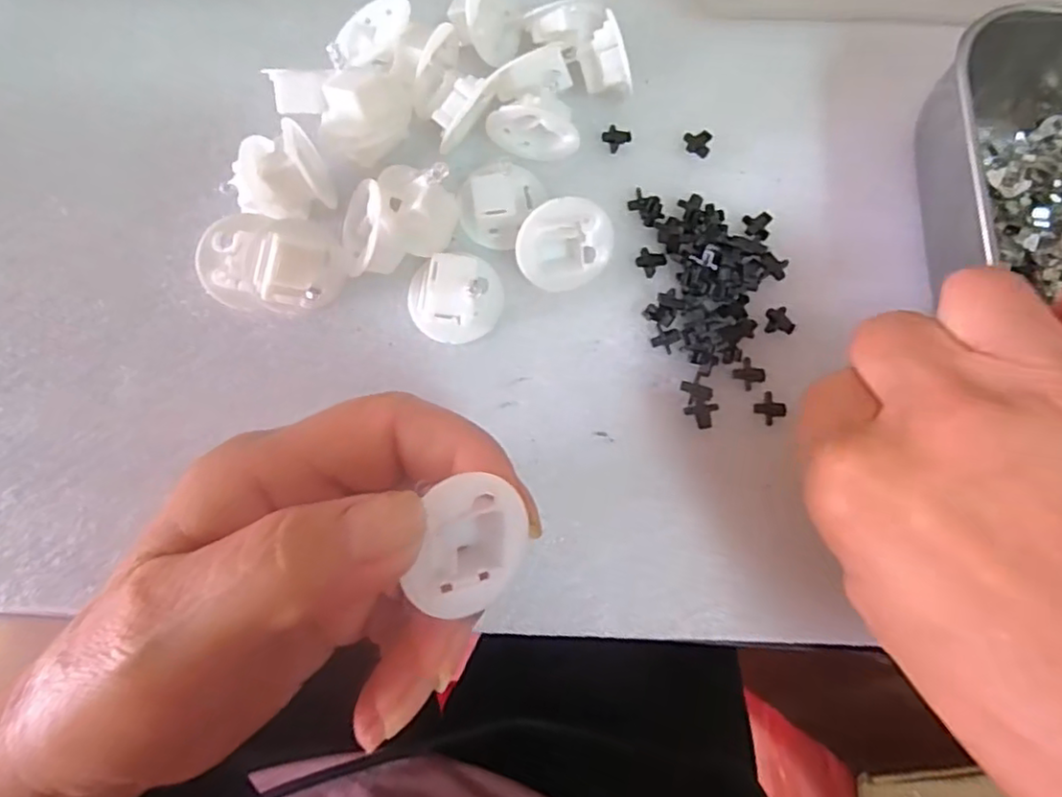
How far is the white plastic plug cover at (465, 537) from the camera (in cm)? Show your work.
Endpoints: (464, 473), (464, 619)
Physical span ≈ 3.4 cm
Apparent span = 619 - 473 = 146 px
Focal length ≈ 640 px
Distance = focal length * physical span / apparent span = 640 * 3.4 / 146 = 14.9 cm
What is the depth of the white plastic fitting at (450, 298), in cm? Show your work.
Endpoints: (407, 298), (505, 298)
Physical span ≈ 3.3 cm
Apparent span = 505 - 407 = 98 px
Distance = focal length * physical span / apparent span = 640 * 3.3 / 98 = 21.6 cm
